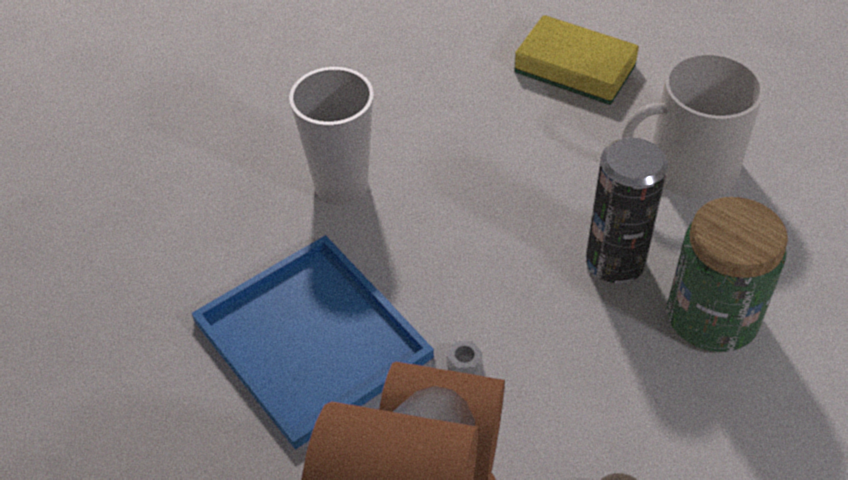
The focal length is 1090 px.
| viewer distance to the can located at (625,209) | 86.7 centimeters |
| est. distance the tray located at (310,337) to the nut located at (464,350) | 13.0 centimeters |
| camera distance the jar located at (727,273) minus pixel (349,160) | -13.9 centimeters |
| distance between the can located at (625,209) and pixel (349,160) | 25.0 centimeters |
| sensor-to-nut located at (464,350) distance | 89.8 centimeters |
